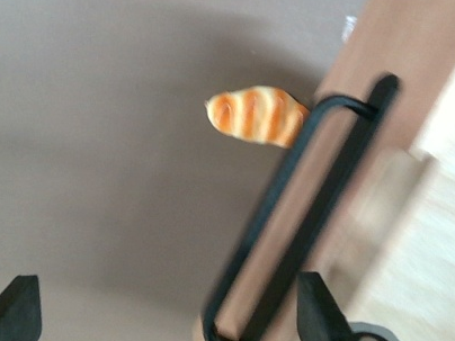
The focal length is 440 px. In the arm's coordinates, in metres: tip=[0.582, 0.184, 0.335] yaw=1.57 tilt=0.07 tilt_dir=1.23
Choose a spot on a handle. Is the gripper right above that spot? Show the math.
Handle: at (261, 220)
Going straight down, the gripper lands at: (165, 110)
Offset right in the image ≈ 0.053 m
Offset up in the image ≈ -0.018 m
Image right, in the arm's axes = (cos(yaw), sin(yaw)) = (cos(1.57), sin(1.57)) = (0.001, 1.000)
Image up, in the arm's axes = (-sin(yaw), cos(yaw)) = (-1.000, 0.001)
Move = offset right * image right + offset up * image up = 0.053 * (0.001, 1.000) + (-0.018) * (-1.000, 0.001) = (0.018, 0.053) m
Goal = tip + move = (0.582, 0.184) + (0.018, 0.053) = (0.600, 0.237) m
Distance to move = sqrt(0.018^2 + 0.053^2) = 0.056 m
Lined up (within 0.02 m)? 0.056 >= 0.02, so no
